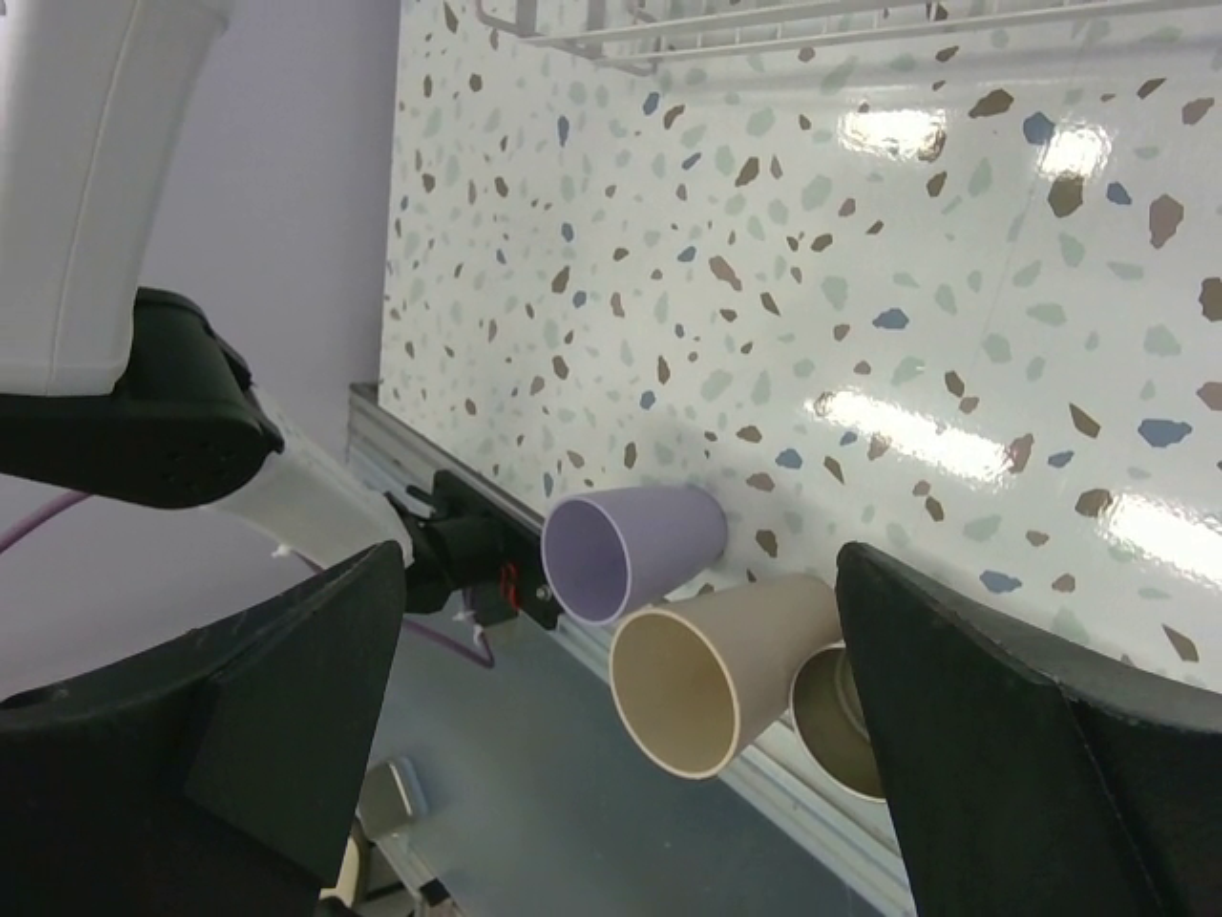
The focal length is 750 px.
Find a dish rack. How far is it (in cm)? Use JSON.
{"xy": [604, 37], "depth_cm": 44.2}
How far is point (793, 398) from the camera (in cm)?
44.9
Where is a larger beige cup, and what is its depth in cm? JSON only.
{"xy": [669, 667], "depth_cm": 42.0}
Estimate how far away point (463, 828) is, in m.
0.817
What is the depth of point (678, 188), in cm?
48.6
